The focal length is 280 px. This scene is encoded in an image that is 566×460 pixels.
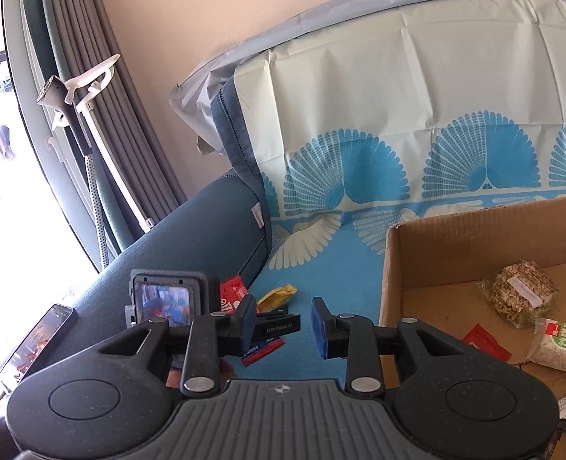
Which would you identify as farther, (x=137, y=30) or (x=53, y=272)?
(x=53, y=272)

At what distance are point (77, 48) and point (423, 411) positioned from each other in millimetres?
1168

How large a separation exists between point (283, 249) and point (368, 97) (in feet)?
1.144

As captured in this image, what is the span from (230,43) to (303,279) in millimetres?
691

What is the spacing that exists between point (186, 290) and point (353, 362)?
197 mm

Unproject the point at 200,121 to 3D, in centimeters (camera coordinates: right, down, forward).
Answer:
(-22.1, -28.9, 69.3)

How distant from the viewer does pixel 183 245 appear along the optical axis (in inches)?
17.65

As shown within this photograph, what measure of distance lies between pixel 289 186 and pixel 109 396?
55.9 cm

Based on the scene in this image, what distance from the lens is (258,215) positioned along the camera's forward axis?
61.6cm

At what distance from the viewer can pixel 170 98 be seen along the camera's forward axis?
28.46 inches

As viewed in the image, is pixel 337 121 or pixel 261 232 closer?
pixel 337 121

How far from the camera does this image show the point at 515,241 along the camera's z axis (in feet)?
0.831

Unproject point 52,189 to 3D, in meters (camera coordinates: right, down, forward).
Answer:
(-0.887, -0.161, 0.808)

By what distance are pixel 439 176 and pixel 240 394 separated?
0.540 metres

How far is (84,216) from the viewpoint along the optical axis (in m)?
0.919

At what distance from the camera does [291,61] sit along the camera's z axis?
1.728 ft

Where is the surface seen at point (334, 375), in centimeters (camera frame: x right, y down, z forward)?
(6.2, 17.4, 30.2)

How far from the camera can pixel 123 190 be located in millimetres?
732

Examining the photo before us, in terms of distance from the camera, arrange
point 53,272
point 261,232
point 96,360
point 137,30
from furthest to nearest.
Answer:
point 53,272 → point 137,30 → point 261,232 → point 96,360

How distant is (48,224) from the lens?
0.821 meters

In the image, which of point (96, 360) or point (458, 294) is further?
point (458, 294)

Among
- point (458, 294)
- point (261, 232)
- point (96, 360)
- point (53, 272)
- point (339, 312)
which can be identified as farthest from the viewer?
point (53, 272)

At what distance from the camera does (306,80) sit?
52.4cm
